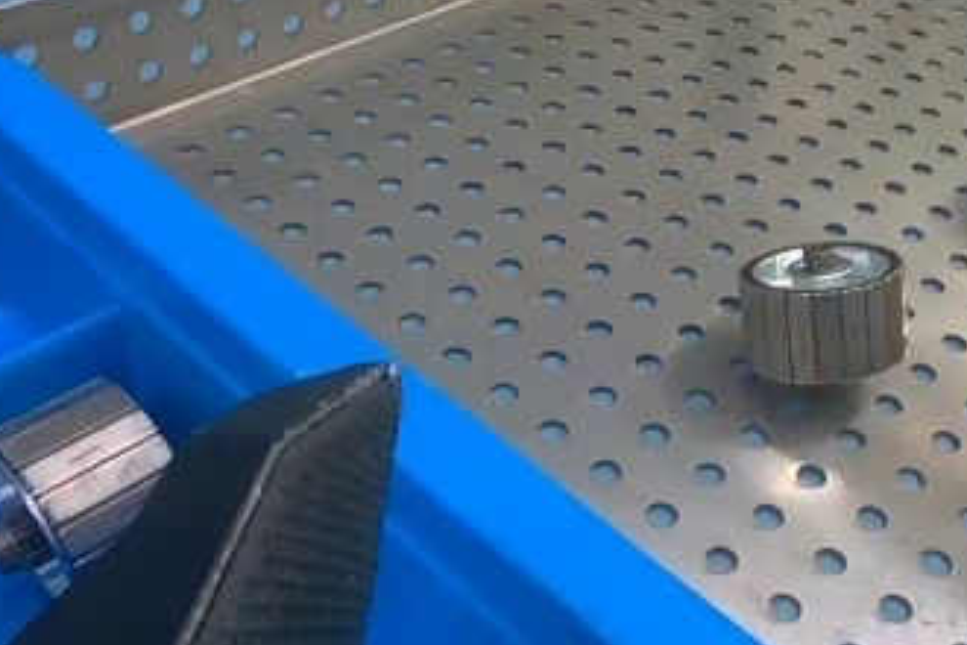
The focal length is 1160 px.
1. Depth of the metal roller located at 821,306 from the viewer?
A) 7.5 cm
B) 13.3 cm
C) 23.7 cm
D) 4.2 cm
C
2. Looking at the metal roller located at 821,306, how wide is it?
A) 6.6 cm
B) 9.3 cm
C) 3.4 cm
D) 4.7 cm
C
